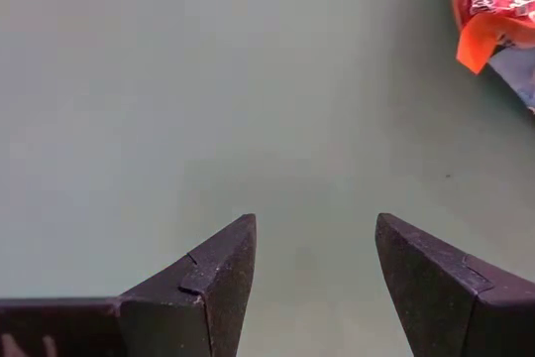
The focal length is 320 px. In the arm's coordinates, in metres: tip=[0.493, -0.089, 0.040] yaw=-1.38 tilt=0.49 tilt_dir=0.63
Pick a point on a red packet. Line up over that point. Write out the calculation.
Red packet: at (533, 40)
Where the gripper would land: (334, 228)
Gap right in the picture ≈ 0.066 m
Gap up in the picture ≈ 0.062 m
Picture right, in the arm's axes = (cos(yaw), sin(yaw)) = (cos(-1.38), sin(-1.38)) = (0.190, -0.982)
Picture up, in the arm's axes = (-sin(yaw), cos(yaw)) = (0.982, 0.190)
Move = gap right · picture right + gap up · picture up = 0.066 · (0.190, -0.982) + 0.062 · (0.982, 0.190) = (0.073, -0.053) m
Goal = tip + move = (0.493, -0.089) + (0.073, -0.053) = (0.566, -0.142) m
Distance to move = √(0.073² + (-0.053)²) = 0.090 m
Lined up already (within 0.02 m)? 0.090 ≥ 0.02, so no
